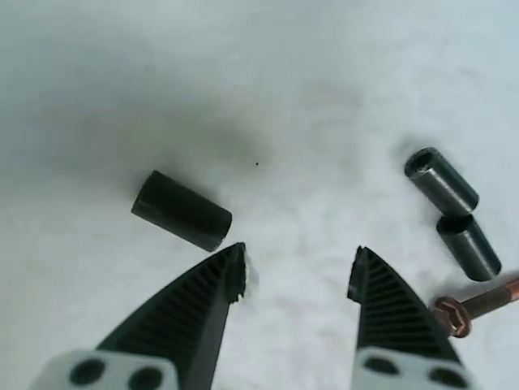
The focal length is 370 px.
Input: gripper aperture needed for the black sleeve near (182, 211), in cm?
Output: That'd be about 1.7 cm.
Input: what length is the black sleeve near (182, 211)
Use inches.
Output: around 1.3 in
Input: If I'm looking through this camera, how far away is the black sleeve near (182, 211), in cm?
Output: Looks like 12.7 cm.
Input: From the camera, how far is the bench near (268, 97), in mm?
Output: I'd say 146 mm.
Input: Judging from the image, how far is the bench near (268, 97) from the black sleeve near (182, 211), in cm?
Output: Roughly 5.7 cm.
